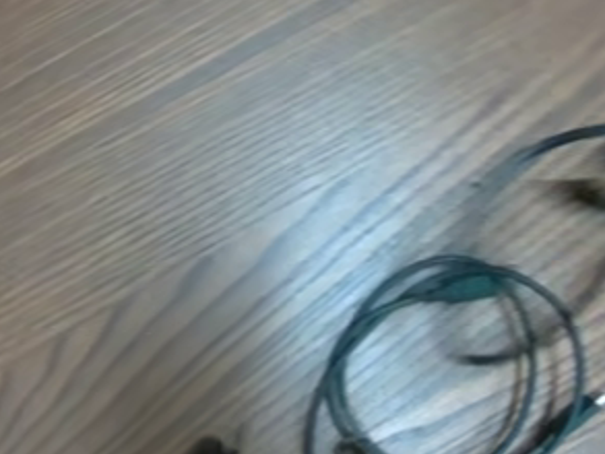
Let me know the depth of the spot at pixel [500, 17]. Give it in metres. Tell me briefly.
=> The camera is 0.373 m from the spot at pixel [500, 17].
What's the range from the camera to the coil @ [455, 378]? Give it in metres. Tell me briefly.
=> That's 0.341 m.
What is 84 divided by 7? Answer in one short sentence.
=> 84 divided by 7 is 12.
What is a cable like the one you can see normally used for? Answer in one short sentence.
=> It is normally used to carry power or data between devices.
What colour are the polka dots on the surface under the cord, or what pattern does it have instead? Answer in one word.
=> Woodgrain
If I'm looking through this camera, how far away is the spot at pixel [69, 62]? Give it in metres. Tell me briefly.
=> Estimated at 0.363 m.
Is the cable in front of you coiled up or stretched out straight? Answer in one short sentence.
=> The cable is loosely coiled up.
